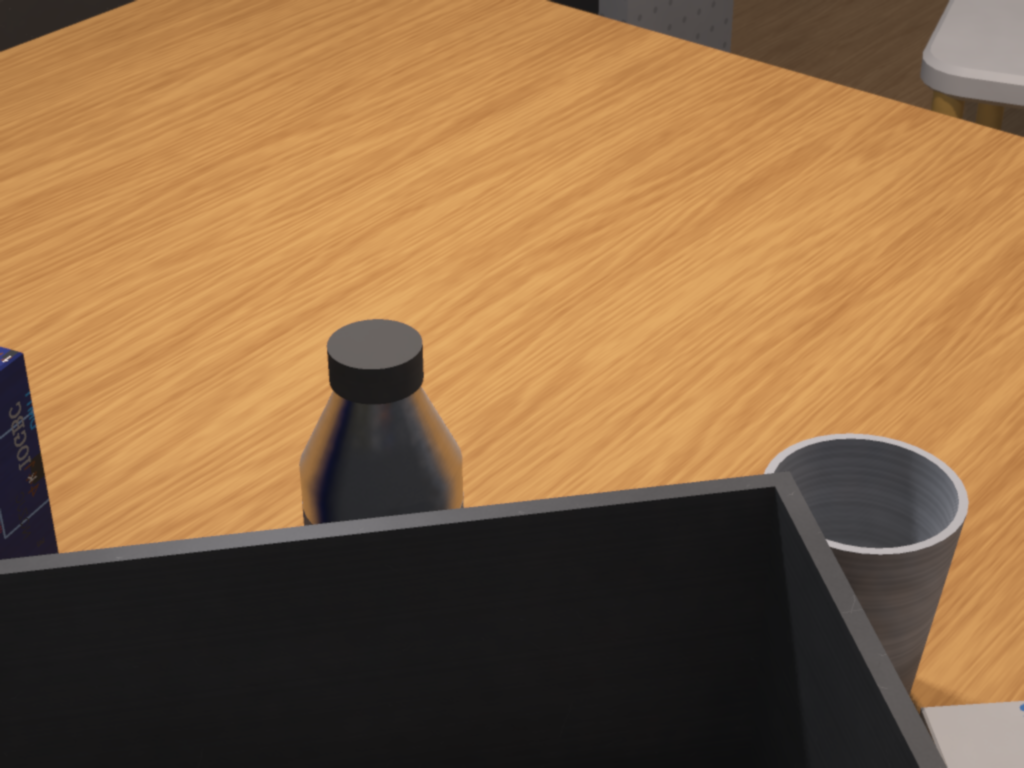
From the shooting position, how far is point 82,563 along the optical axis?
52.1 cm

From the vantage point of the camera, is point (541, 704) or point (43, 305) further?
point (43, 305)

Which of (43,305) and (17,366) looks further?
(43,305)

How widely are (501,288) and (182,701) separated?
0.381 meters

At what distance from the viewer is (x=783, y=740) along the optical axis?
569 mm

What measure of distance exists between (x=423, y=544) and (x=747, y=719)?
13.7 cm

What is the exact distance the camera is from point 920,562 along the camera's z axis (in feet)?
1.901

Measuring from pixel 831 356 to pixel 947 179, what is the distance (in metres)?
0.202

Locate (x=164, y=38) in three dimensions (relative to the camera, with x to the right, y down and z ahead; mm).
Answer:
(-222, -221, 1165)

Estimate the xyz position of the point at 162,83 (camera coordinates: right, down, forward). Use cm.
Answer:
(-21.2, -18.2, 110.5)

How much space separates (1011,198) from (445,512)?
536 millimetres

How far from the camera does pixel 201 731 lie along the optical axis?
56.2cm

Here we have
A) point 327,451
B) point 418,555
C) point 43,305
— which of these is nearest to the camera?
point 418,555

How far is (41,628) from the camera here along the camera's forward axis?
1.737 feet

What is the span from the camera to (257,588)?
1.758 ft

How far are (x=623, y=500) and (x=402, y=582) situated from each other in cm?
7.1

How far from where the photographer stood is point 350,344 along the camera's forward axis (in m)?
0.570

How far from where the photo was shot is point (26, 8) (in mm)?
1151

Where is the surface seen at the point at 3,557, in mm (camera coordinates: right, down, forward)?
(-158, 54, 565)

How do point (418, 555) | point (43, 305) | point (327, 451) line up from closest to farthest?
point (418, 555)
point (327, 451)
point (43, 305)

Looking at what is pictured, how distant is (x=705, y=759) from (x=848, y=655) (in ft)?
0.410

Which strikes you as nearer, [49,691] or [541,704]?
[49,691]

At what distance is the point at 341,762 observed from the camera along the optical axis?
1.900 feet
